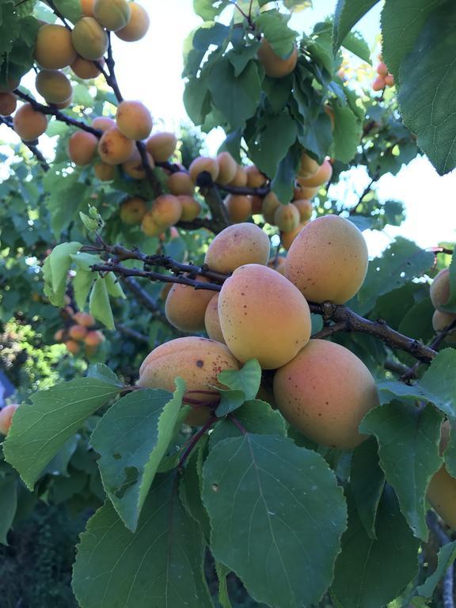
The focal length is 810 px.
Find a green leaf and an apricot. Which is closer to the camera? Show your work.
Green leaf: at (274, 518), depth ≈ 32.3 cm
Apricot: at (326, 393), depth ≈ 37.6 cm
Compare the depths: 32.3 < 37.6
Closer: green leaf
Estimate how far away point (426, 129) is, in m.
0.354
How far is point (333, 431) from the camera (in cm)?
37.9
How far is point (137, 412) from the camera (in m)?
0.355
